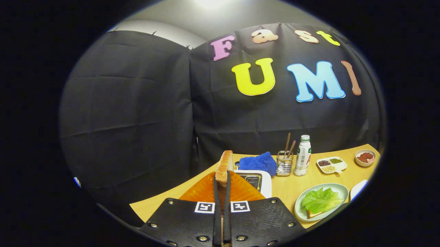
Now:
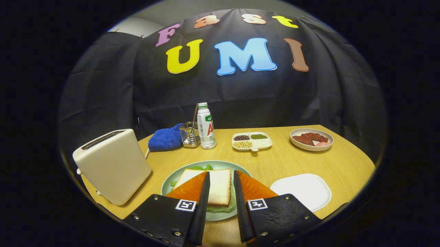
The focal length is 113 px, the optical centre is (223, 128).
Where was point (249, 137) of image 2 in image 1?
[329, 162]
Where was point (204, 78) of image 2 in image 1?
[282, 104]
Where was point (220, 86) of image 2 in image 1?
[300, 114]
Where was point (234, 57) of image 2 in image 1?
[310, 83]
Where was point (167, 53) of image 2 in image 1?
[233, 69]
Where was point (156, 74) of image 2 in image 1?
[223, 93]
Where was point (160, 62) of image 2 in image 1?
[226, 79]
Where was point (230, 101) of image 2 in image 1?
[310, 128]
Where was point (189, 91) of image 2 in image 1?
[269, 115]
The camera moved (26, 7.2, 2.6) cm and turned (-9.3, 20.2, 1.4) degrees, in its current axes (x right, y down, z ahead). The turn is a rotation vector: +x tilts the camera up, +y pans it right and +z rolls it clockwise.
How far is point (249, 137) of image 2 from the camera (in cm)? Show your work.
Match in image 1: (329, 162)
Lens distortion: too large to triangulate
Depth by eye ~ 49.0 cm
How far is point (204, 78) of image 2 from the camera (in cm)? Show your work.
Match in image 1: (282, 104)
Lens distortion: too large to triangulate
Depth by eye ~ 62.7 cm
